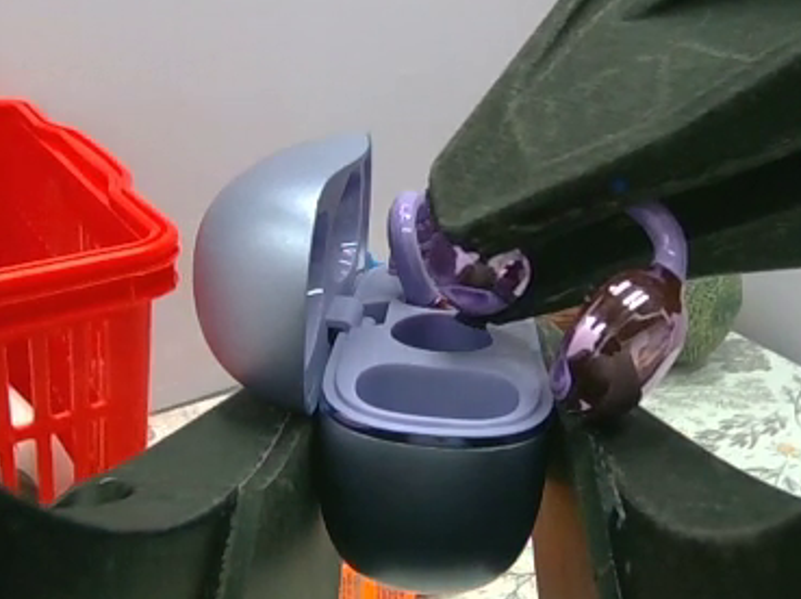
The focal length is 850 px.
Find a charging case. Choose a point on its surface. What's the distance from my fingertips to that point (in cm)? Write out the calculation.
Where the fingertips would meet: at (439, 336), depth ≈ 14.9 cm
Charging case: at (428, 404), depth ≈ 10.0 cm
Ahead = object depth - fingertip depth = 10.0 - 14.9 = -4.9 cm
Right of the fingertips ≈ -0.1 cm
Down from the fingertips ≈ 0.2 cm
Distance = √(ahead² + right² + down²) = √((-4.9)² + (-0.1)² + 0.2²) = 4.9 cm
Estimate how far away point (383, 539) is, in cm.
9.2
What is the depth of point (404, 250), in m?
0.118
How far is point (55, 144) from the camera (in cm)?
50.7
